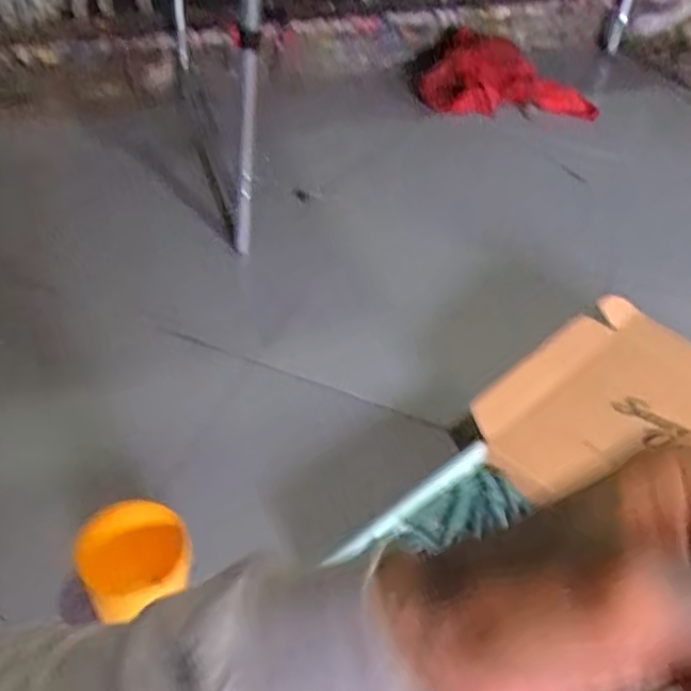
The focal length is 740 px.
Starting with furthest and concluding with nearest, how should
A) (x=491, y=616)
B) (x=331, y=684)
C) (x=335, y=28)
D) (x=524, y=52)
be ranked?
(x=524, y=52), (x=335, y=28), (x=331, y=684), (x=491, y=616)

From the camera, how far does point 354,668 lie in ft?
0.699

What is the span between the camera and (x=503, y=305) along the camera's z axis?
157.2 centimetres

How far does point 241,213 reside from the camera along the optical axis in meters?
1.038

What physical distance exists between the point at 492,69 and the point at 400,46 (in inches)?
7.49

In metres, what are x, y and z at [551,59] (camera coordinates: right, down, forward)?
(0.451, -0.626, 1.616)

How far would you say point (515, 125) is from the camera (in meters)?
1.427

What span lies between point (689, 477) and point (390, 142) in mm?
1235

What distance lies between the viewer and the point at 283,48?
1345 millimetres

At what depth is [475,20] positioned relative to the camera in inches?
59.85

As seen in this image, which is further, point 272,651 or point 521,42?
point 521,42

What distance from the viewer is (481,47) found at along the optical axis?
1.525 m

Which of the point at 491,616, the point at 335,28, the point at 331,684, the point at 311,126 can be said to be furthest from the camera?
the point at 335,28

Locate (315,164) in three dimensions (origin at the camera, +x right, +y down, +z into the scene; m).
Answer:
(-0.054, -0.320, 1.307)

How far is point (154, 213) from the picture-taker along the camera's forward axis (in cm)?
105.3

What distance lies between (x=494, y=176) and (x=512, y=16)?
36.0 centimetres

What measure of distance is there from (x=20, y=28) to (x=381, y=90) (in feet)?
1.934

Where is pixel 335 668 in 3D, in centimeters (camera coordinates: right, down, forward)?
(-0.3, 9.4, 21.5)

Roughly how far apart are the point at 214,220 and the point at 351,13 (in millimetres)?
604

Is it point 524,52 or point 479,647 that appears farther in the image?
point 524,52

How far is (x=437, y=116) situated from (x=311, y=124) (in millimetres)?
269

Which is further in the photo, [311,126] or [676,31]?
[676,31]

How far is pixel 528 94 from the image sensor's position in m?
1.423
